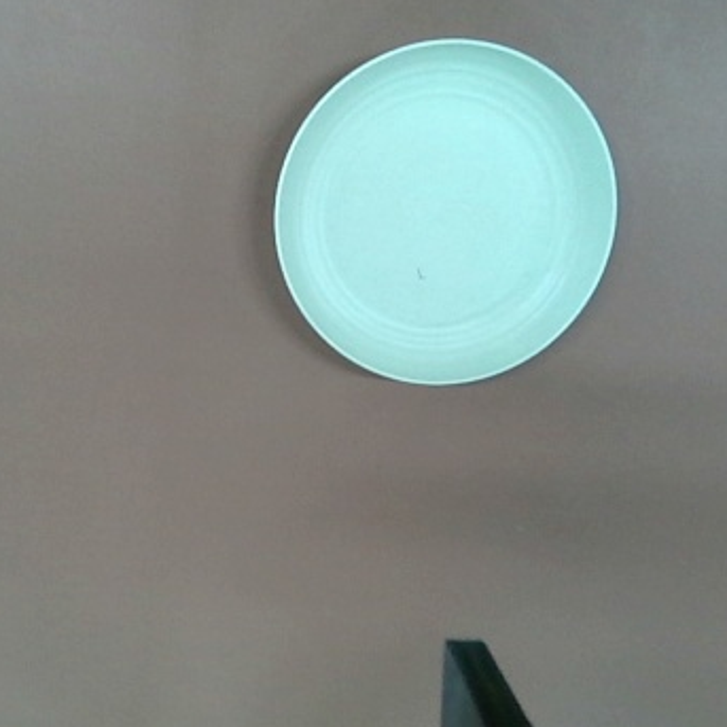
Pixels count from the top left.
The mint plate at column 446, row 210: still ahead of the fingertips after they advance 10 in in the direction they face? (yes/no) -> yes
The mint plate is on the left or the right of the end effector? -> With respect to the fingers, the mint plate is located on the right.
